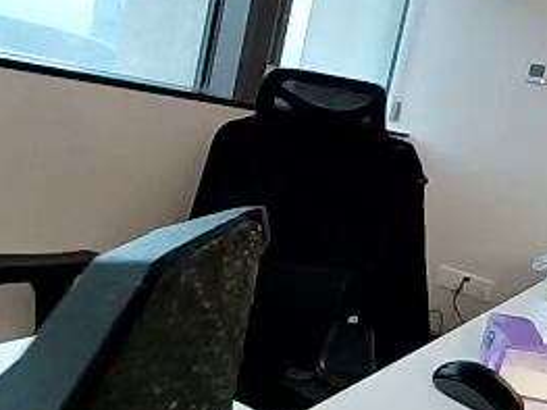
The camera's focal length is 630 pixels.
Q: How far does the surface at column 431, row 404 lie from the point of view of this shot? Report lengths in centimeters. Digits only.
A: 63.6
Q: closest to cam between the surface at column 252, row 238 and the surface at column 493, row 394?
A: surface at column 252, row 238
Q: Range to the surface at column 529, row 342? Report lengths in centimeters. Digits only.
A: 68.9
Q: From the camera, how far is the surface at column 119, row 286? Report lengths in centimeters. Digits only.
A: 7.4
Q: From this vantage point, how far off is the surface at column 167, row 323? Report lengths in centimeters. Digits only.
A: 7.4
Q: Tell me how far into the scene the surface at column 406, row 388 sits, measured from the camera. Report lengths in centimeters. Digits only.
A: 66.8
